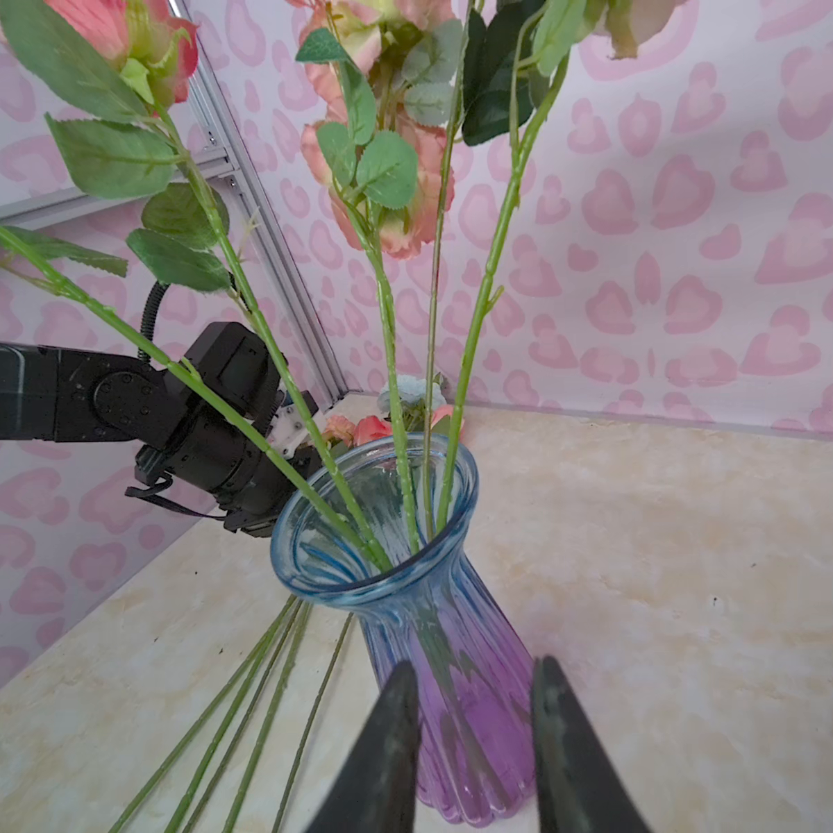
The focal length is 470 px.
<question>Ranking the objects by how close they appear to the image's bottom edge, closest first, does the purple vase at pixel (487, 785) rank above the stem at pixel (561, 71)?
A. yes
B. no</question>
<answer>A.</answer>
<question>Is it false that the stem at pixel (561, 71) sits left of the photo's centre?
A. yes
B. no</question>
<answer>A.</answer>
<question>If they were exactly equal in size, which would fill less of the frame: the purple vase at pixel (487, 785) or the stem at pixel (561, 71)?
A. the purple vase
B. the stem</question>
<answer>A.</answer>
